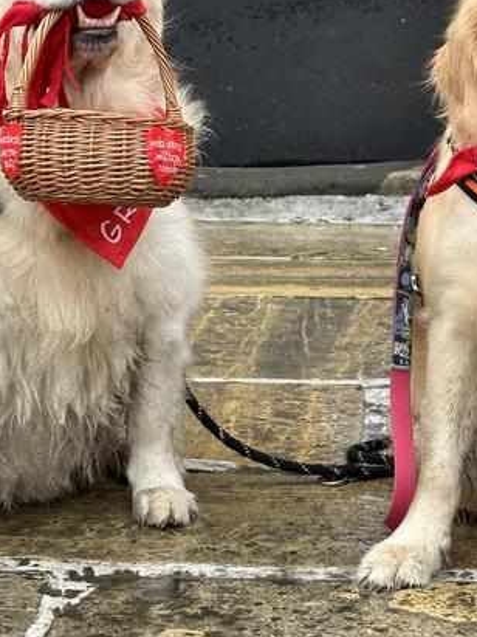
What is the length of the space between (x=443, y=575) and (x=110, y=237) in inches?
35.5

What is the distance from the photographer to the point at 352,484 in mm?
3255

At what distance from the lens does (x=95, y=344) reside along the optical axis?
2951 mm

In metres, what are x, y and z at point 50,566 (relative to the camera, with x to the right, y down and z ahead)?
(-0.36, 0.47, 2.81)

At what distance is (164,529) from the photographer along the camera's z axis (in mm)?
3001

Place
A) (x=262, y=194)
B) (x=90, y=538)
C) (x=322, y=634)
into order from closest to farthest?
(x=322, y=634)
(x=90, y=538)
(x=262, y=194)

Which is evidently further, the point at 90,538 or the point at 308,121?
the point at 308,121

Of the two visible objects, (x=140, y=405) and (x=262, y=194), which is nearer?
(x=140, y=405)

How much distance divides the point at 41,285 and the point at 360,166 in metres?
3.80

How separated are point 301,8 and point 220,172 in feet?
2.73

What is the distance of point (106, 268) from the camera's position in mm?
2929

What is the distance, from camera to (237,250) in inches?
227

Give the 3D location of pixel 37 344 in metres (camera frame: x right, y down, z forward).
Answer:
(-0.40, 0.05, 2.89)

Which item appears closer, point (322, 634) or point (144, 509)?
point (322, 634)

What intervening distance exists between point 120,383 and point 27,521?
35cm

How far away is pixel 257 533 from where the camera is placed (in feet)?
9.75

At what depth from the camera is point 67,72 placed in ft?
9.39

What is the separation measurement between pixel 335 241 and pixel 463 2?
3.19 metres

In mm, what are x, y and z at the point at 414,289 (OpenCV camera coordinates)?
(357, -60, 2945)

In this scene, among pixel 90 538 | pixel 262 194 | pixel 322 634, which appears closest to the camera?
pixel 322 634

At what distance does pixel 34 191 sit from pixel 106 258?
0.30 m

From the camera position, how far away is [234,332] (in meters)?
4.57

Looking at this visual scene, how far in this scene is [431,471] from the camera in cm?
277
